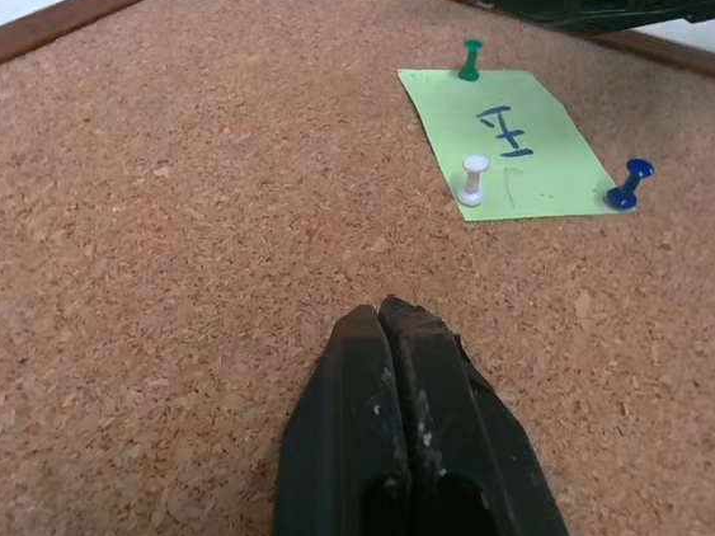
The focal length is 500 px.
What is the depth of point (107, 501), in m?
0.082
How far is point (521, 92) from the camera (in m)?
0.177
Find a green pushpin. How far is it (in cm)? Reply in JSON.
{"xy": [471, 60], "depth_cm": 17.6}
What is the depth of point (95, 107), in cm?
15.2
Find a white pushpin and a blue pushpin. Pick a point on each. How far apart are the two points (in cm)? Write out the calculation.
White pushpin: at (474, 178), depth ≈ 13.1 cm
Blue pushpin: at (626, 183), depth ≈ 13.5 cm
Offset across the image ≈ 4.3 cm
Depth offset = 13.5 - 13.1 = 0.4 cm
Distance = sqrt(offset across the image^2 + depth offset^2) = sqrt(4.3^2 + 0.4^2) = 4.3 cm
